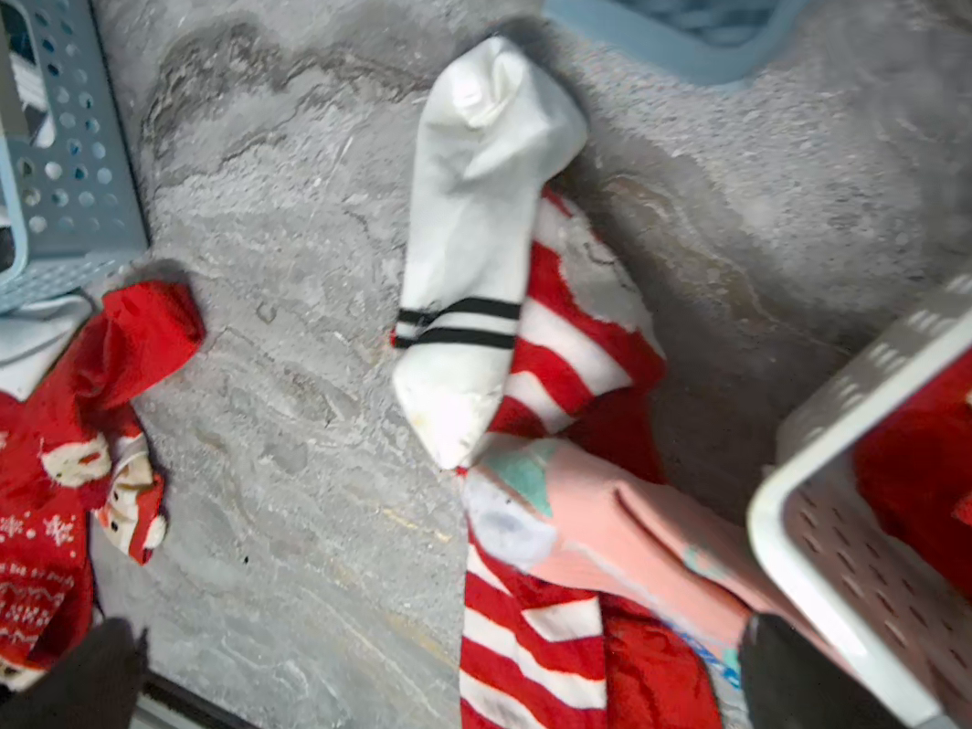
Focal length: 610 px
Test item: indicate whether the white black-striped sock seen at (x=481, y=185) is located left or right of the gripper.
Right.

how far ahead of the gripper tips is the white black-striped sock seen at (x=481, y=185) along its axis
179mm.

